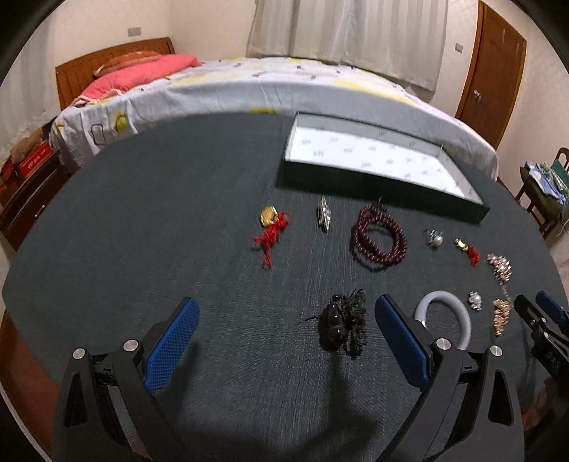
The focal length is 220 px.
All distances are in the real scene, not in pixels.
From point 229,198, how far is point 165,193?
0.297 ft

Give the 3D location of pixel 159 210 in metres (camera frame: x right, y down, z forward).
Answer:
(-0.152, -0.033, 0.227)

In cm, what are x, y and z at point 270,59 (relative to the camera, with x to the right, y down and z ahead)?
(-13.4, -140.2, 128.0)

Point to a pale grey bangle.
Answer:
(459, 309)

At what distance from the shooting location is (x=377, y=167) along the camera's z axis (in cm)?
31.4

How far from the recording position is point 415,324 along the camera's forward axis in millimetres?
79

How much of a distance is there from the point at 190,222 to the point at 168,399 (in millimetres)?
173

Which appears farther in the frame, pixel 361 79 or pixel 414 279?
pixel 361 79

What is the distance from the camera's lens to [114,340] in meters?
0.125

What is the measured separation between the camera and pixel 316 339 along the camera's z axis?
0.148 metres

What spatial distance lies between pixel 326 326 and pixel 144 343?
12.5 centimetres

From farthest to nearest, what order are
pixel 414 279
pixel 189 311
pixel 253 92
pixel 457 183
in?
pixel 253 92, pixel 457 183, pixel 414 279, pixel 189 311

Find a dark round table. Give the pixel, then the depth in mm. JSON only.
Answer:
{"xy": [142, 213], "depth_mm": 223}

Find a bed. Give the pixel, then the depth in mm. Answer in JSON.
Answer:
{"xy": [249, 89], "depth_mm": 507}

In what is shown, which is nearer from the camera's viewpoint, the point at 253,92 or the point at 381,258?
the point at 381,258

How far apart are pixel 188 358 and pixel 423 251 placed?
250 millimetres

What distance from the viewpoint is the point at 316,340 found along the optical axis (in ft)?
0.485

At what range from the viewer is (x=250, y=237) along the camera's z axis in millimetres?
209

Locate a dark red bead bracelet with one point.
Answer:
(379,236)

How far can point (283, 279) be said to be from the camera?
0.593 feet

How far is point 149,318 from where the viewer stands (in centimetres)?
14.4

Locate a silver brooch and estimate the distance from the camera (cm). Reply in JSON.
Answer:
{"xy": [324, 215], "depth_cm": 22.3}
